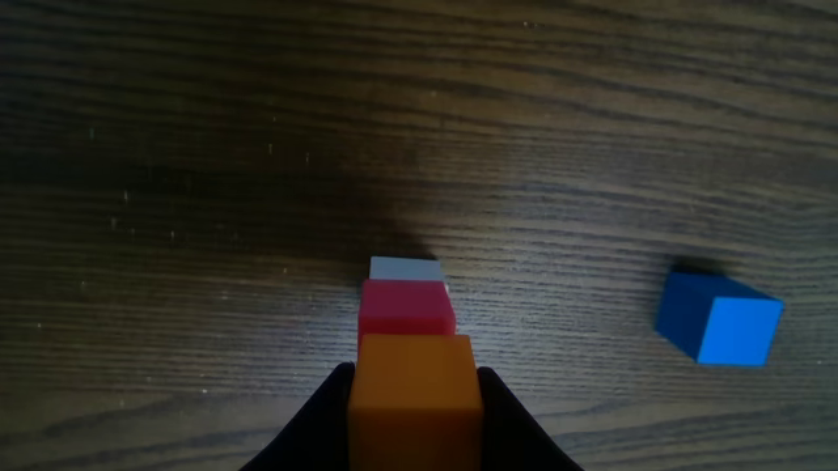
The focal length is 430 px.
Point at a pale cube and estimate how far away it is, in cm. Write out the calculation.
Location: (407, 270)
Edges: (369, 267), (440, 269)
Size in the image = √((440 − 369)² + (269 − 267)²) = 71 px
Physical size ≈ 2.5 cm
Depth = focal length × physical size ÷ size in the image = 430 × 2.5 ÷ 71 = 15.1 cm
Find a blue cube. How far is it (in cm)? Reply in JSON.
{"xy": [720, 318], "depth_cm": 14.7}
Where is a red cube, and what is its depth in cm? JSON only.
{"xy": [407, 312], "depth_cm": 11.5}
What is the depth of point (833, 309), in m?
0.18
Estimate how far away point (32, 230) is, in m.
0.15
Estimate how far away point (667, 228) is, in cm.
16.5
